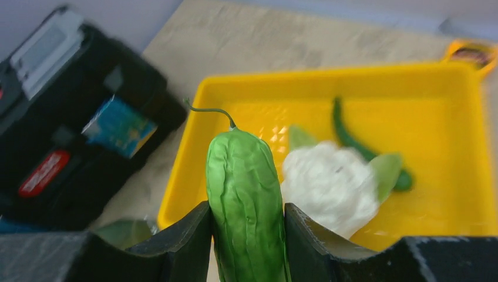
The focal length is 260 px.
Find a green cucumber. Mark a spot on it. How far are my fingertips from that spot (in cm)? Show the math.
Where the fingertips would meet: pixel (249, 207), depth ≈ 14.6 cm
Green cucumber: pixel (241, 167), depth ≈ 12.7 cm
Ahead = object depth - fingertip depth = 12.7 - 14.6 = -1.9 cm
Right of the fingertips ≈ -0.4 cm
Down from the fingertips ≈ -2.5 cm
Distance = √(ahead² + right² + down²) = √((-1.9)² + (-0.4)² + (-2.5)²) = 3.2 cm
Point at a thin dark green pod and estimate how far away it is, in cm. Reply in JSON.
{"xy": [346, 138], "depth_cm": 34.4}
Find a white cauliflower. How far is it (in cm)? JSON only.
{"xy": [329, 188], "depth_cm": 26.4}
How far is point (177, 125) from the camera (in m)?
0.481
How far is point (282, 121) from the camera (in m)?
0.410
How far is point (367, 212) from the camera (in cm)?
26.0
